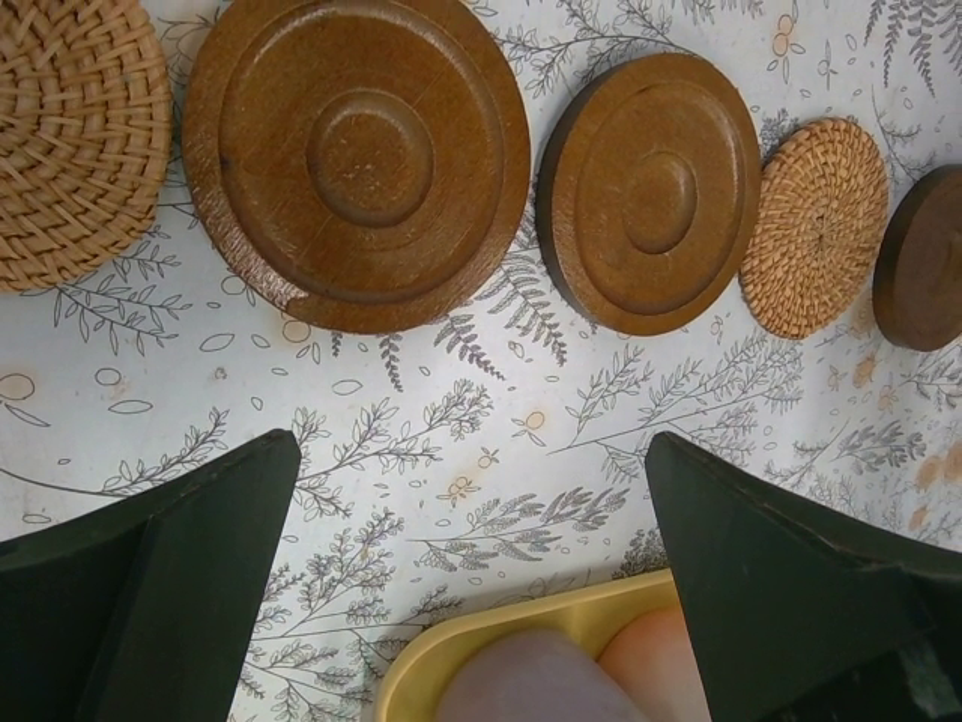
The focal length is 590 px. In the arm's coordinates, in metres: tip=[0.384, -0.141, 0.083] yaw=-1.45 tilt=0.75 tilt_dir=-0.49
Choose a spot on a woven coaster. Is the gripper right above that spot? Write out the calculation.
Woven coaster: pixel (822, 214)
Going straight down, the gripper lands at: (379, 371)
Gap right in the image ≈ 0.224 m
Gap up in the image ≈ 0.053 m
Image right, in the arm's axes = (cos(yaw), sin(yaw)) = (cos(-1.45), sin(-1.45)) = (0.121, -0.993)
Image up, in the arm's axes = (-sin(yaw), cos(yaw)) = (0.993, 0.121)
Move = gap right × image right + gap up × image up = 0.224 × (0.121, -0.993) + 0.053 × (0.993, 0.121) = (0.080, -0.216) m
Target = tip + move = (0.384, -0.141) + (0.080, -0.216) = (0.464, -0.357) m
Distance to move = √(0.080² + (-0.216)²) = 0.230 m
Lined up (within 0.02 m)? 0.230 ≥ 0.02, so no
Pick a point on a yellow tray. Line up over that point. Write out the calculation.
Yellow tray: pixel (589, 615)
Going straight down, the gripper lands at: (379, 371)
Gap right in the image ≈ 0.101 m
Gap up in the image ≈ -0.141 m
Image right, in the arm's axes = (cos(yaw), sin(yaw)) = (cos(-1.45), sin(-1.45)) = (0.121, -0.993)
Image up, in the arm's axes = (-sin(yaw), cos(yaw)) = (0.993, 0.121)
Move = gap right × image right + gap up × image up = 0.101 × (0.121, -0.993) + (-0.141) × (0.993, 0.121) = (-0.128, -0.117) m
Target = tip + move = (0.384, -0.141) + (-0.128, -0.117) = (0.256, -0.258) m
Distance to move = √((-0.128)² + (-0.117)²) = 0.173 m
Lined up to begin with (within 0.02 m)? 0.173 ≥ 0.02, so no
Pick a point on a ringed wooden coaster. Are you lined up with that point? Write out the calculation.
Ringed wooden coaster: pixel (917, 294)
Going straight down, the gripper lands at: (379, 371)
Gap right in the image ≈ 0.314 m
Gap up in the image ≈ 0.009 m
Image right, in the arm's axes = (cos(yaw), sin(yaw)) = (cos(-1.45), sin(-1.45)) = (0.121, -0.993)
Image up, in the arm's axes = (-sin(yaw), cos(yaw)) = (0.993, 0.121)
Move = gap right × image right + gap up × image up = 0.314 × (0.121, -0.993) + 0.009 × (0.993, 0.121) = (0.047, -0.311) m
Target = tip + move = (0.384, -0.141) + (0.047, -0.311) = (0.431, -0.452) m
Distance to move = √(0.047² + (-0.311)²) = 0.315 m
Lined up (within 0.02 m)? 0.315 ≥ 0.02, so no
